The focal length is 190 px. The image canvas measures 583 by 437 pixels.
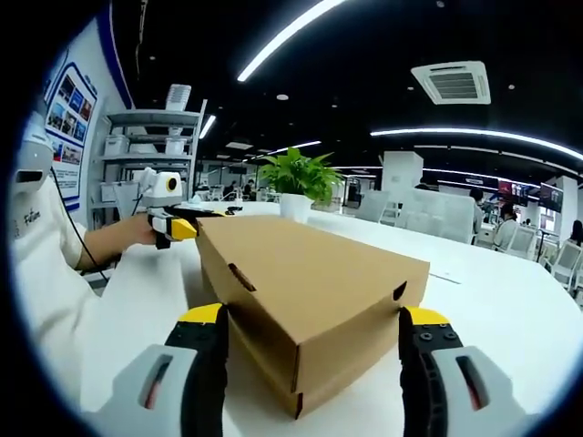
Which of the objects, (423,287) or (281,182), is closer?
(423,287)

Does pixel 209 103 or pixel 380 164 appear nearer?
pixel 209 103

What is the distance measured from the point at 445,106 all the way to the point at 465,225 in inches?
103.87

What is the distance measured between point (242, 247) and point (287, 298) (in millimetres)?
85

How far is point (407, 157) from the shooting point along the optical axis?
457.3 centimetres

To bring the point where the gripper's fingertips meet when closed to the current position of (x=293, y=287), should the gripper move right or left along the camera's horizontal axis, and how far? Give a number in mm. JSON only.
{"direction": "left", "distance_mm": 19}

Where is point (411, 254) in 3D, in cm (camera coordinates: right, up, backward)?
(30.9, -9.8, -50.7)

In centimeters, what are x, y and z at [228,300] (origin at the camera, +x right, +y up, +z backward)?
(-5.8, -5.8, -12.2)

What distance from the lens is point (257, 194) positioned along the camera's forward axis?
18.270 feet

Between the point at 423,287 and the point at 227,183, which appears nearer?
the point at 423,287

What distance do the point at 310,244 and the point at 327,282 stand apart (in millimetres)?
73

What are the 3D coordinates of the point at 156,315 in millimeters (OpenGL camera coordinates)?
(-178, -110, -150)

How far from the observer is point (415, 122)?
9.663ft

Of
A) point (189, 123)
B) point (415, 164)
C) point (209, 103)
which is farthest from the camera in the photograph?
point (415, 164)

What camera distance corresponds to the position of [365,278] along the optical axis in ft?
0.383

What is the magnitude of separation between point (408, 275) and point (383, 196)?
6.370ft

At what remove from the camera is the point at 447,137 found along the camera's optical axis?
3.290 meters

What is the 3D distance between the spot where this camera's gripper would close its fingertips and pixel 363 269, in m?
0.035

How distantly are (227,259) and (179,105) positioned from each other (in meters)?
2.651

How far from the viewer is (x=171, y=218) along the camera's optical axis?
23.0cm

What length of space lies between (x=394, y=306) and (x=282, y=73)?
3.121m

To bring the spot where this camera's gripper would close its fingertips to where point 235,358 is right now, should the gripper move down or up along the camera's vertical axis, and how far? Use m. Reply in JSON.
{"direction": "down", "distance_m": 0.066}

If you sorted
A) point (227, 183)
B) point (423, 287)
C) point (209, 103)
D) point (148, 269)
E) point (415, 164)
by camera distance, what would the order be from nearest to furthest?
point (423, 287), point (148, 269), point (209, 103), point (415, 164), point (227, 183)

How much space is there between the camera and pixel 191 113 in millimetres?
1729

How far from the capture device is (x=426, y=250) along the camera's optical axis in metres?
0.550

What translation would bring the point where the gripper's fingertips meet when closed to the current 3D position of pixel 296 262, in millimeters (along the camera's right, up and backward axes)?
(-19, 26, -6)

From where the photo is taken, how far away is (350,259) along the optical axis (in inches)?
5.80
